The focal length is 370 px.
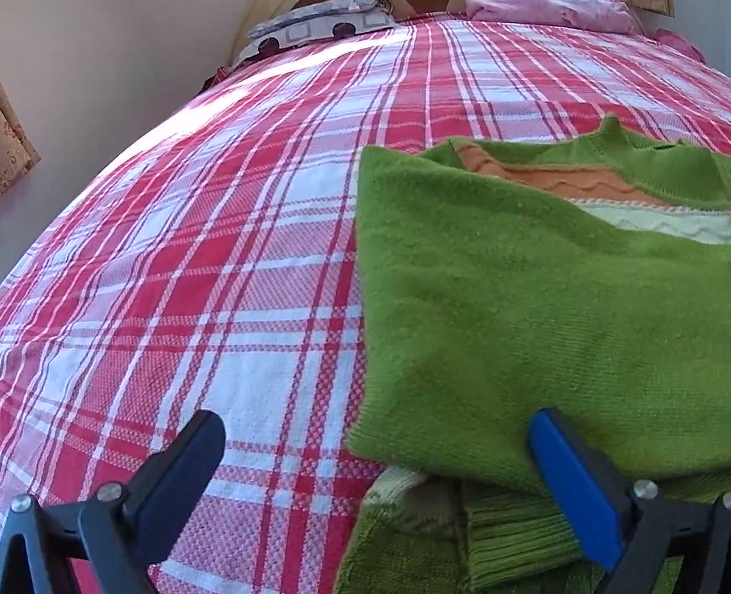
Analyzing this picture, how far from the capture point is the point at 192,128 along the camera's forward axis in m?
0.519

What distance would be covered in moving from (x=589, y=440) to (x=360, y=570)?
0.238 ft

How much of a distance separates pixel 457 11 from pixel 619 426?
1573 mm

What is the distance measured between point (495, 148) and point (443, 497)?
0.677ft

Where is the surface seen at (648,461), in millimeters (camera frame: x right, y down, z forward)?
(79, 45, 72)

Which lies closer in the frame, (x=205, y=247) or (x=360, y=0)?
(x=205, y=247)

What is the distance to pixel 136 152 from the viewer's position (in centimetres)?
56.1

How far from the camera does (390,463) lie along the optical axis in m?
0.095

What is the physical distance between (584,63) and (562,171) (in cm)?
40.3

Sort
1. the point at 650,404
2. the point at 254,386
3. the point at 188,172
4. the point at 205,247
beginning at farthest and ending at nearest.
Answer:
the point at 188,172
the point at 205,247
the point at 254,386
the point at 650,404

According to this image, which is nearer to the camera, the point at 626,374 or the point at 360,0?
the point at 626,374

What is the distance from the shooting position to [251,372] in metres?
0.150

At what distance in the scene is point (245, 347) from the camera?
0.161 m

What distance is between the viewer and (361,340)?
0.149 meters

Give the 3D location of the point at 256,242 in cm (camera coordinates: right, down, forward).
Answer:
(-6.7, -3.3, 21.7)

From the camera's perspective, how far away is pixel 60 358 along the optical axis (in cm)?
19.3

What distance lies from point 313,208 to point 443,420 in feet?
0.547

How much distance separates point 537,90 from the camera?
32.3cm

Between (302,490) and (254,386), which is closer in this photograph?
(302,490)

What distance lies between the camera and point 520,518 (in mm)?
82

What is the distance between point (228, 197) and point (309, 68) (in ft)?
1.777

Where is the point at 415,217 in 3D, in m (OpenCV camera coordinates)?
(0.022, -0.035, 0.160)

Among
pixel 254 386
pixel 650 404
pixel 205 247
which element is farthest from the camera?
pixel 205 247
